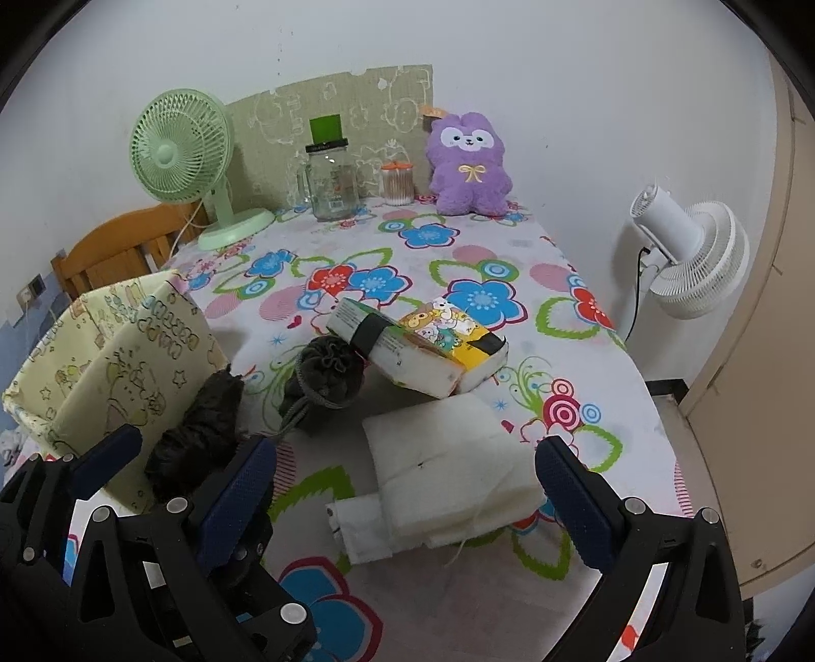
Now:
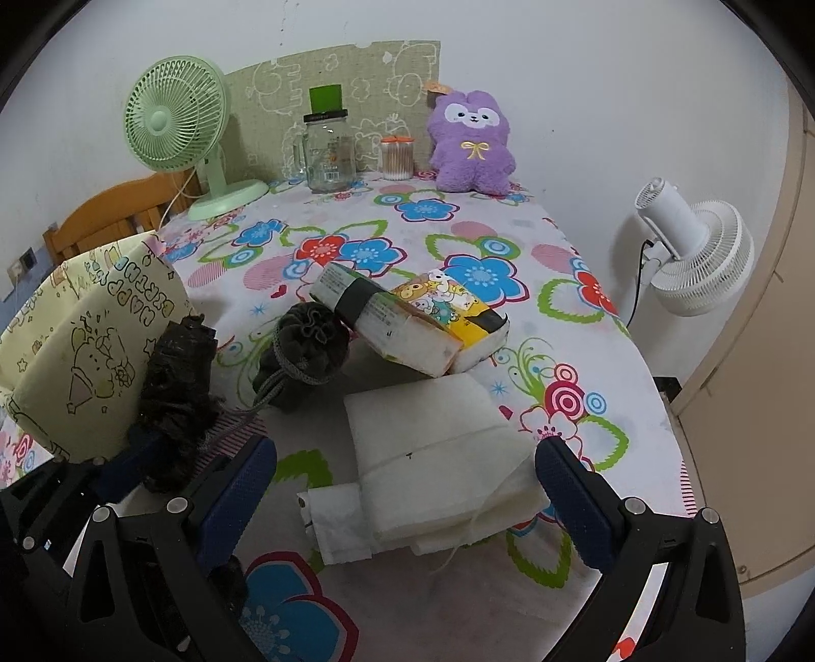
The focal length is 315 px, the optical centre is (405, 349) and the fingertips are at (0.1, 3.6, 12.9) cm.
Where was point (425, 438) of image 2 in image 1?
[434, 449]
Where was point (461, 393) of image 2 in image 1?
[466, 411]
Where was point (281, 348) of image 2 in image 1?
[304, 377]
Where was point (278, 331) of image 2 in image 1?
[301, 363]
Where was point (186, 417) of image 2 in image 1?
[212, 440]
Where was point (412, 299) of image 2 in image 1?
[418, 328]
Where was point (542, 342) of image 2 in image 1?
[540, 360]
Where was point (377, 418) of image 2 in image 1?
[392, 436]
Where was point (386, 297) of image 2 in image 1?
[396, 331]
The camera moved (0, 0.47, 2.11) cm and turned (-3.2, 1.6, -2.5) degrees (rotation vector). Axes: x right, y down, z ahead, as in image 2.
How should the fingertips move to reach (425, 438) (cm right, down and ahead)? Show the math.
Same point in image 1: (434, 449)
Lens distortion: small
With the camera's turn undone = (434, 449) rotated by (3.2, -1.6, 2.5) degrees = (421, 431)
Parallax in y = 431 - 438 = -7 px, too small to triangulate
Depth by eye ≈ 12.3 cm
Right of the camera = (x - centre x) · depth / focal length = (425 - 405) · 12.3 / 315 = 0.8 cm
Down from the camera = (y - centre y) · depth / focal length = (438 - 349) · 12.3 / 315 = 3.5 cm
From the fingertips = (right, down, depth) - fingertips = (0.8, 3.5, 12.3) - (0.1, 3.6, 12.9) = (0.7, -0.1, -0.6) cm
Would the fingertips close on that exact spot? yes
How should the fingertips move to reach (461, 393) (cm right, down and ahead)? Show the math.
Same point in image 1: (466, 411)
Lens distortion: small
With the camera's turn undone = (466, 411) rotated by (3.2, -1.6, 2.5) degrees = (454, 395)
Parallax in x = 454 - 461 = -7 px, too small to triangulate
Depth by eye ≈ 14.7 cm
Right of the camera = (x - centre x) · depth / focal length = (461 - 405) · 14.7 / 315 = 2.6 cm
Down from the camera = (y - centre y) · depth / focal length = (393 - 349) · 14.7 / 315 = 2.1 cm
From the fingertips = (right, down, depth) - fingertips = (2.6, 2.1, 14.7) - (0.1, 3.6, 12.9) = (2.5, -1.5, 1.8) cm
Would the fingertips close on that exact spot? no
